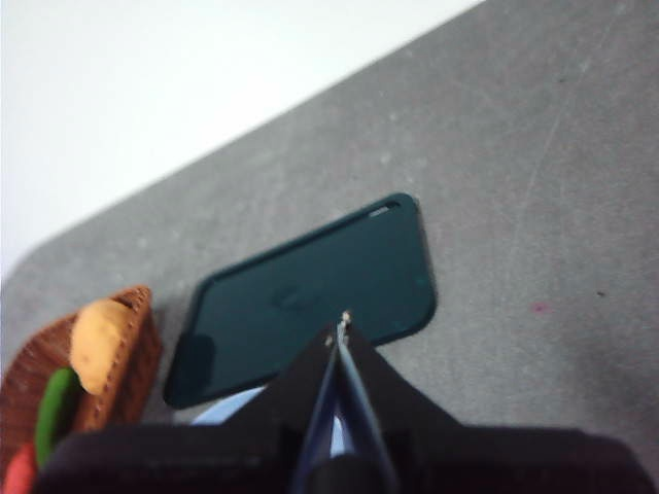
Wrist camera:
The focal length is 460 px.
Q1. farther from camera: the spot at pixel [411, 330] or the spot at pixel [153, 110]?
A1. the spot at pixel [153, 110]

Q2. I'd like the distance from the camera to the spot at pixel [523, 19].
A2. 56.7 cm

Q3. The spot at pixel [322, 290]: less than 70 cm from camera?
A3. yes

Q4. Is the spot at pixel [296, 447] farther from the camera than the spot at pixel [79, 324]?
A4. no

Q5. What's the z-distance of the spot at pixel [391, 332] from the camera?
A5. 35.1 cm

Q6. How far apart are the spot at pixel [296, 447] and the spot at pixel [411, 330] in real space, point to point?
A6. 28.4 cm

